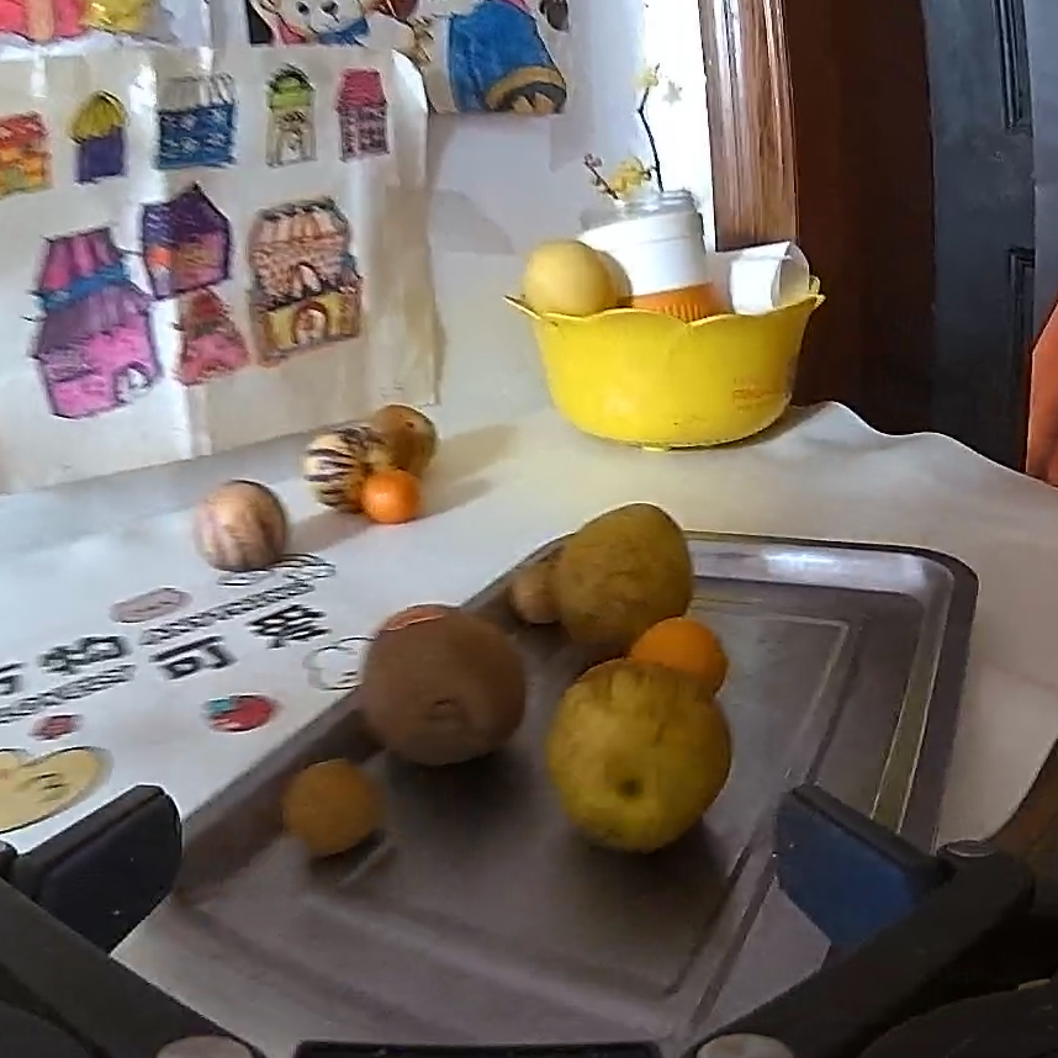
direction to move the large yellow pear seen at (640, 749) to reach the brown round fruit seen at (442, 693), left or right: left
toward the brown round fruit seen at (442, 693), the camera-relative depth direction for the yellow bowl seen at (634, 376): closer
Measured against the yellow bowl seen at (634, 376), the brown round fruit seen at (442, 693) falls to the left in the image.
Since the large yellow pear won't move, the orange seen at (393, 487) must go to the right in the image to meet it.
